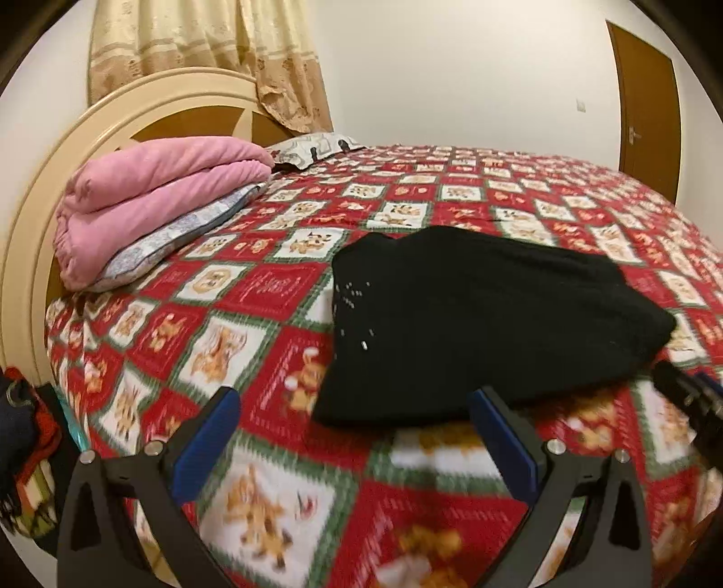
Depth of pixel (512, 121) from the viewer? Give it in centimeters. Leave out the unit. 144
What's the camera depth reading for pixel (187, 312)? Give it in centimeters. Leave out the unit. 25
how far away is pixel (187, 312) from pixel (275, 130)
Give it in centimeters. Leave out the unit. 121
